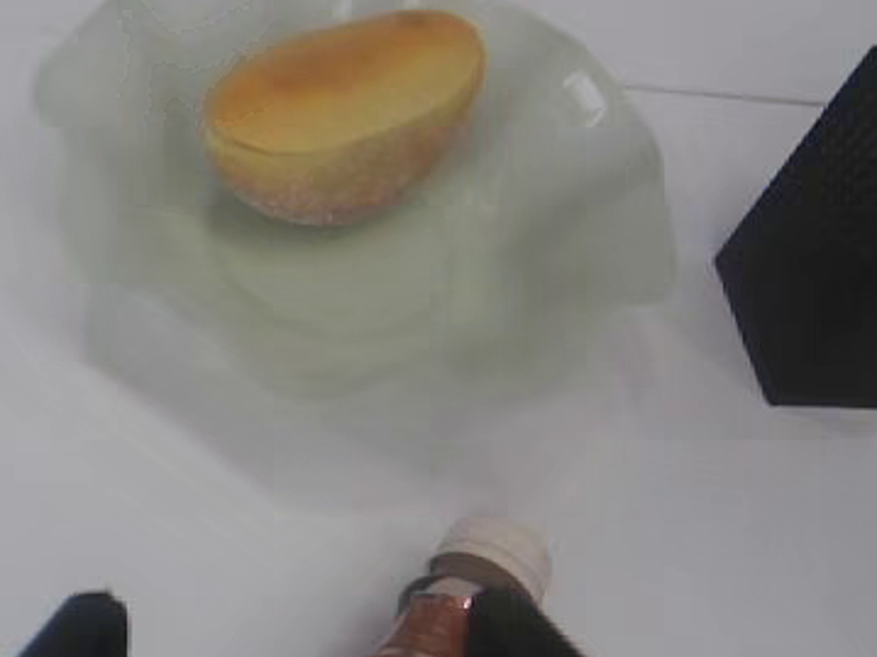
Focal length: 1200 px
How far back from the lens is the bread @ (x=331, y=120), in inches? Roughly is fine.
16
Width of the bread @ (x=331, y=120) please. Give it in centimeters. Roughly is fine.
6
